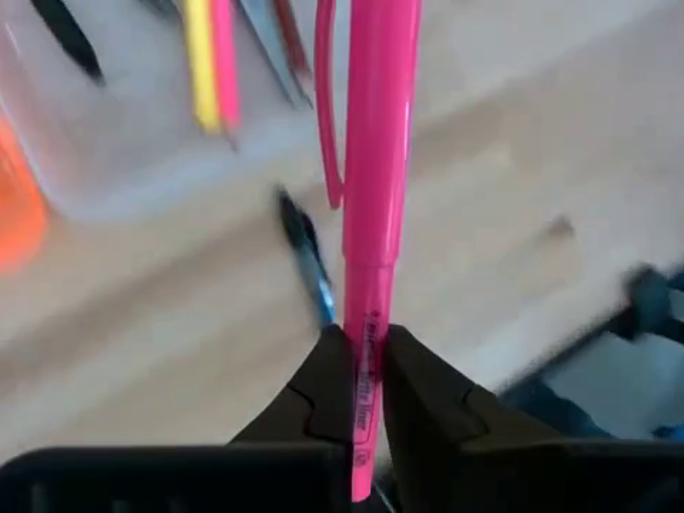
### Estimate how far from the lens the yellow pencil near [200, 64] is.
18 centimeters

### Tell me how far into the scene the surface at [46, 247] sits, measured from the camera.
19 centimeters

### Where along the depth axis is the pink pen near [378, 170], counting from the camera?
8 centimeters

